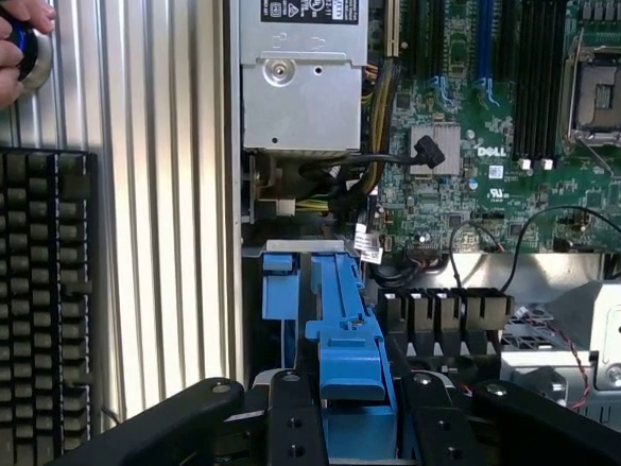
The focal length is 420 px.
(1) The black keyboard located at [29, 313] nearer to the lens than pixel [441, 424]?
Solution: nope
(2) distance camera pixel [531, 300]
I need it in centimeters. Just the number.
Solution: 41.1
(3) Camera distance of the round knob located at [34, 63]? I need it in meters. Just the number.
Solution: 0.357
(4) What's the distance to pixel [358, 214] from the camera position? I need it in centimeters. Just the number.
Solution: 32.8
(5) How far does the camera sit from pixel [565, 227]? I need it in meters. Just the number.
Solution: 0.389
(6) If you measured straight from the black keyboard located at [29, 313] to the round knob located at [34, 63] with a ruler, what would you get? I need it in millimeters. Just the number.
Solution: 218
